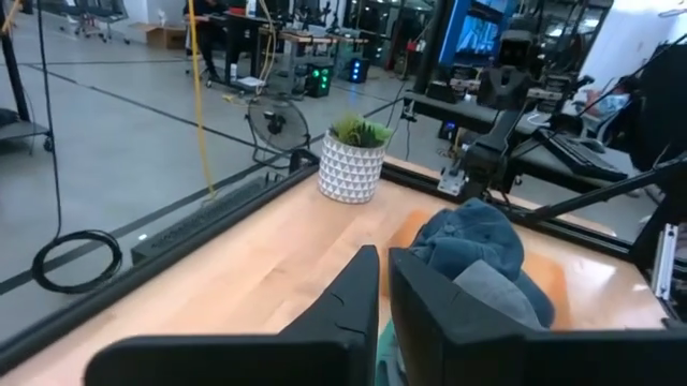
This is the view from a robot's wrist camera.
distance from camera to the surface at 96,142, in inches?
roughly 105.0 inches
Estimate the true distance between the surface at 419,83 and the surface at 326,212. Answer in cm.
roughly 79.6 centimeters
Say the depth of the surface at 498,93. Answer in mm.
roughly 530 millimeters
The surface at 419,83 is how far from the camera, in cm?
roughly 126.7 centimeters
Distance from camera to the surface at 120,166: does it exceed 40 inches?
yes
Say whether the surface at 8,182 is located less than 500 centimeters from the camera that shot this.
yes
